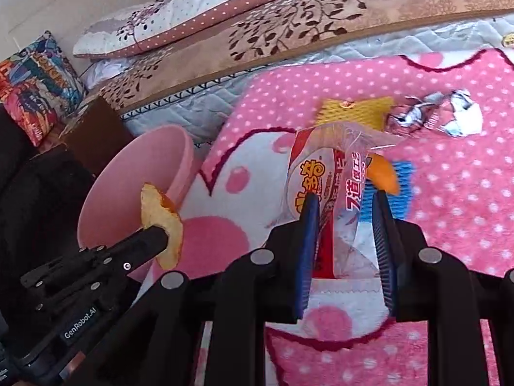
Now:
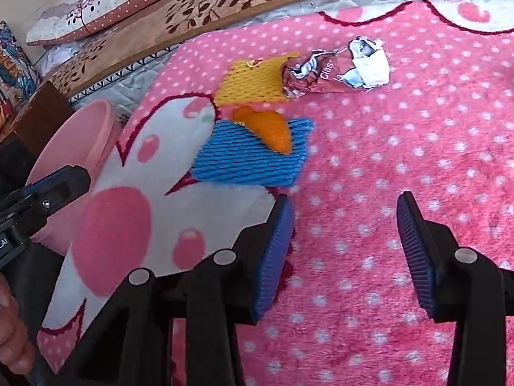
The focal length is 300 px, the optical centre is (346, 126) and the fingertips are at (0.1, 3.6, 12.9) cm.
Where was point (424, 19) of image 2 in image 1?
[498, 68]
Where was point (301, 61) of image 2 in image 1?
[404, 110]
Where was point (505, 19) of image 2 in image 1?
out of view
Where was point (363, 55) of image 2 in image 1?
[462, 108]
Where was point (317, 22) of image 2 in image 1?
[400, 65]
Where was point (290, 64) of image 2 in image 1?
[395, 113]
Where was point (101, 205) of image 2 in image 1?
[191, 233]
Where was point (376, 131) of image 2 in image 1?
[469, 174]
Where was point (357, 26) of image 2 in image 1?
[439, 72]
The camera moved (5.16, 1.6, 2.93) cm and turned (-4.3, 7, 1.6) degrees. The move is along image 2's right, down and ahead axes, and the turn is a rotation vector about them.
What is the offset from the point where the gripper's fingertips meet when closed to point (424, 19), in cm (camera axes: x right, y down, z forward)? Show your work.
In image 1: (498, 68)
Lens distortion: too large to triangulate
Depth ≈ 28.0 cm
Right of the camera ≈ 7.8 cm
Down from the camera ≈ -10.7 cm
Offset = (right, down, depth) - fingertips = (7.8, -10.7, 28.0) - (0.1, 3.6, 12.9) = (7.7, -14.3, 15.1) cm
Between the fingers? no
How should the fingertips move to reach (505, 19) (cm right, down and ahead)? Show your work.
In image 1: out of view, so can't triangulate
Depth ≈ 25.6 cm
Right of the camera ≈ 15.9 cm
Down from the camera ≈ -10.7 cm
Offset = (right, down, depth) - fingertips = (15.9, -10.7, 25.6) - (0.1, 3.6, 12.9) = (15.8, -14.3, 12.7) cm
Between the fingers? no
